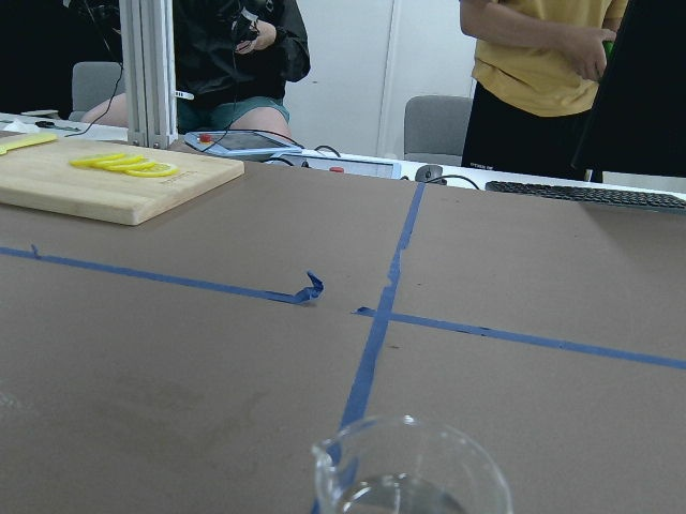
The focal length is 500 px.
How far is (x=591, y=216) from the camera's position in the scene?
0.609 m

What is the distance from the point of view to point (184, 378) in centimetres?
25.5

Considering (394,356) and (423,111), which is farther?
(423,111)

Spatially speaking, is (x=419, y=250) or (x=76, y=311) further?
(x=419, y=250)

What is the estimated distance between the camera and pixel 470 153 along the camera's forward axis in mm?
1495

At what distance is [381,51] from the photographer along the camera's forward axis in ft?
7.974

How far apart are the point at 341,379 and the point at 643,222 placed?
51.7 cm

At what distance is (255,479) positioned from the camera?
0.200 meters

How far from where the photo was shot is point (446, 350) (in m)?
0.301

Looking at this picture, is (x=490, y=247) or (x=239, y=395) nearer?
(x=239, y=395)

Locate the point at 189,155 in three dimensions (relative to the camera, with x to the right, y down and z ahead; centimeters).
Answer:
(-20.5, -13.2, 65.5)

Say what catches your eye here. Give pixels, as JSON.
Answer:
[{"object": "glass", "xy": [413, 470]}]

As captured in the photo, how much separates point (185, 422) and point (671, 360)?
29.2 centimetres

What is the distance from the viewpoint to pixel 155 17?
0.661m

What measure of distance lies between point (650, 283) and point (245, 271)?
34.3 cm

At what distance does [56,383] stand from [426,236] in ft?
1.127

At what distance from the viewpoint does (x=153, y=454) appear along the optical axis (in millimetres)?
207

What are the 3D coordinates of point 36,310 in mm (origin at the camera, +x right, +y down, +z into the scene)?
(-190, 34, 305)
